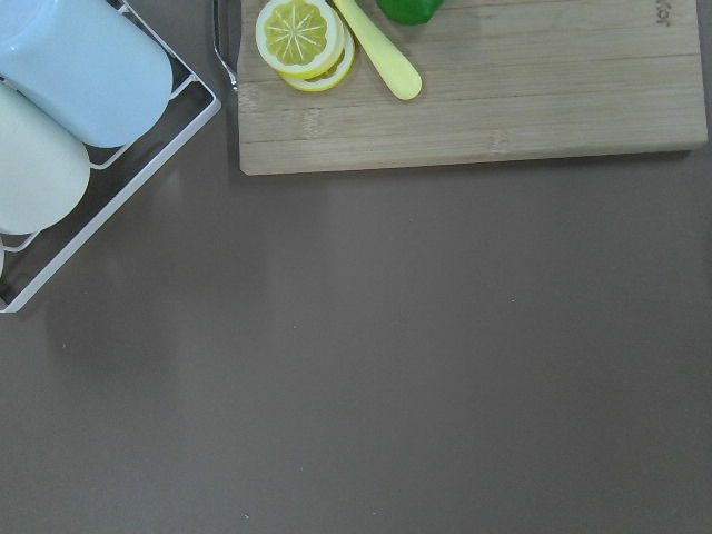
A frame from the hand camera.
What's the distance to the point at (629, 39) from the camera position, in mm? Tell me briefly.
Maybe 364 millimeters.
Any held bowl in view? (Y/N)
N.
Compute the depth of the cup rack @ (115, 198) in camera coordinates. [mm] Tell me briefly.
About 387 millimeters.
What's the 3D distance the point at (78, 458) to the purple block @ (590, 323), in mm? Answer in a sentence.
I can't spot any purple block.
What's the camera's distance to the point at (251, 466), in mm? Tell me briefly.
Roughly 380 millimeters.
